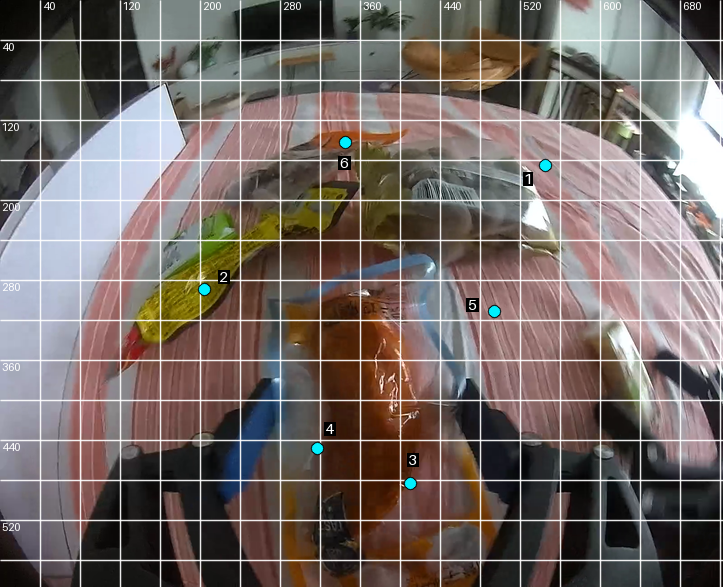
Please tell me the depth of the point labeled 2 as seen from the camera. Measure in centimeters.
11.8

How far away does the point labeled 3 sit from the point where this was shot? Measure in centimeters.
9.8

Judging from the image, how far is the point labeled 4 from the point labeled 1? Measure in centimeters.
32.7

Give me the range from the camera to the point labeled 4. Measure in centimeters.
10.3

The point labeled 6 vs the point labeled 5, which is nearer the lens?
point labeled 5

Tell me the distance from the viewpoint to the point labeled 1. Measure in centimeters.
22.6

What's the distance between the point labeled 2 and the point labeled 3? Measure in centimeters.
12.8

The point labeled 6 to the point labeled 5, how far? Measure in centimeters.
17.9

